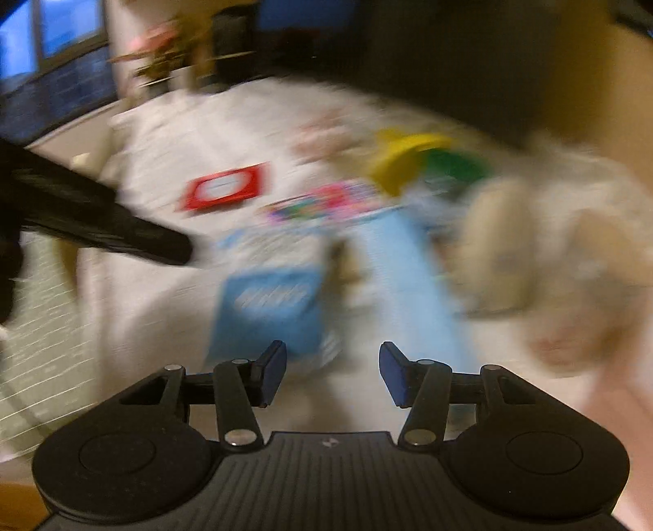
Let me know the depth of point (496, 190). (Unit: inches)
Its depth is about 7.2 in.
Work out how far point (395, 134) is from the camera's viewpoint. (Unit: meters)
Maybe 0.306 m.
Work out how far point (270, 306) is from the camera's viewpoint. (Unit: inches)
Roughly 7.2 in.
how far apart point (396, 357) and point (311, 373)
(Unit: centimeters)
Close to 9.5 cm.
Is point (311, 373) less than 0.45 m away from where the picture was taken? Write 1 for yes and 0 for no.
1
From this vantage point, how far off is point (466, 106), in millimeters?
Estimated at 274 mm.
